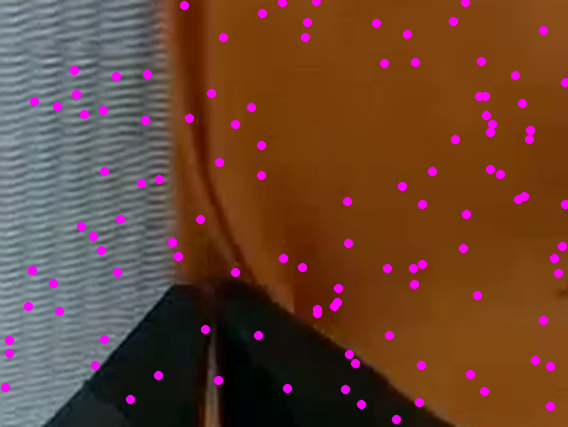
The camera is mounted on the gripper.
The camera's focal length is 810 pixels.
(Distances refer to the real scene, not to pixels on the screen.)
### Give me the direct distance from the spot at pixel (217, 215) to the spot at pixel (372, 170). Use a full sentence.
The direct distance between the spot at pixel (217, 215) and the spot at pixel (372, 170) works out to 0.021 m.

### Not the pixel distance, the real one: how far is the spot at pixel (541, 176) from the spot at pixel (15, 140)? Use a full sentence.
Going straight from the spot at pixel (541, 176) to the spot at pixel (15, 140) covers 0.072 m.

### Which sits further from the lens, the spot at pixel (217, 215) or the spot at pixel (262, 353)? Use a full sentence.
Given the spot at pixel (262, 353) and the spot at pixel (217, 215), the farther one from the lens is the spot at pixel (217, 215).

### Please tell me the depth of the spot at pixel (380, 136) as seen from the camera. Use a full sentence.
The range from the camera to the spot at pixel (380, 136) is 0.110 m.

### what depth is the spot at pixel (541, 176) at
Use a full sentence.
The distance between the lens and the spot at pixel (541, 176) is 0.116 m.

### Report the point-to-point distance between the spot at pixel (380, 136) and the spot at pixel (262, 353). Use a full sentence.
Measured point to point, the spot at pixel (380, 136) and the spot at pixel (262, 353) are 0.039 m apart.

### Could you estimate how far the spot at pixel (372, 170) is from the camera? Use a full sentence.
The spot at pixel (372, 170) lies at roughly 0.112 m from the camera.

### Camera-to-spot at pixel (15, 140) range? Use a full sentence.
The spot at pixel (15, 140) is at a depth of 0.108 m.

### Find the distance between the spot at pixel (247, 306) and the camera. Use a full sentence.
The spot at pixel (247, 306) lies at roughly 0.097 m from the camera.

